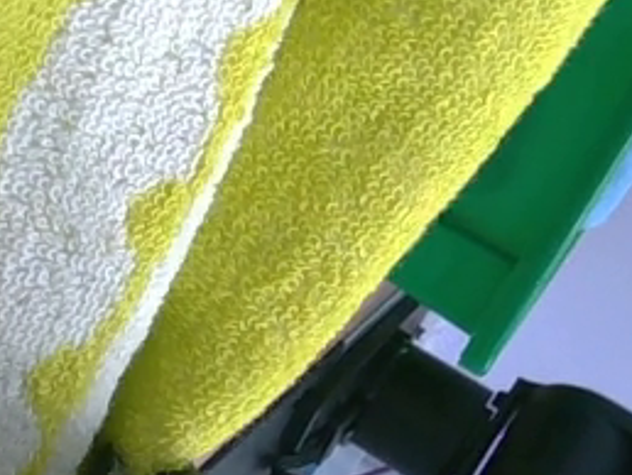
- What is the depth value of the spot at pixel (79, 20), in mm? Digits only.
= 98
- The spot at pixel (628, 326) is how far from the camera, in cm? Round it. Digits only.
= 78
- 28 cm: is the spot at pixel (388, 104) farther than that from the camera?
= no
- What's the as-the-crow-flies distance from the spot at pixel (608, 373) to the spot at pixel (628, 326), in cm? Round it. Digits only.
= 4
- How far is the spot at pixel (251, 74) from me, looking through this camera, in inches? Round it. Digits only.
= 5
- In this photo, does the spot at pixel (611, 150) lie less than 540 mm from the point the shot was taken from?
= yes
